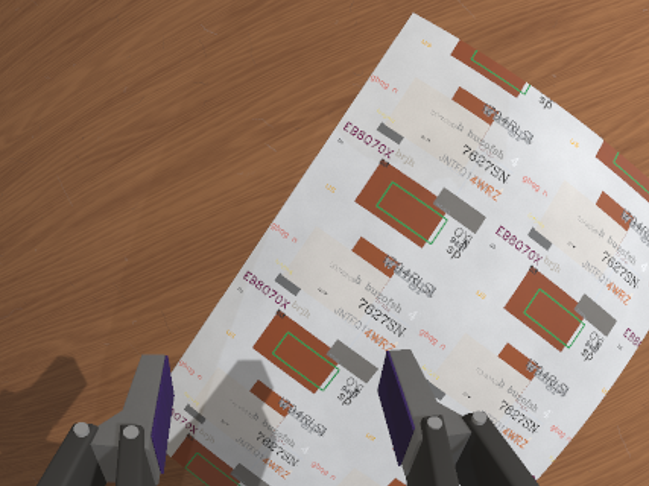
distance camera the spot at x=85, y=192 Roughly 266 millimetres.
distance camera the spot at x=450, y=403 Roughly 237 millimetres.
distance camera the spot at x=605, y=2 Roughly 222 millimetres.
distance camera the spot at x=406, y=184 Roughly 240 millimetres.
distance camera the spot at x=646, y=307 Roughly 221 millimetres.
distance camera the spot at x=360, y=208 Roughly 243 millimetres.
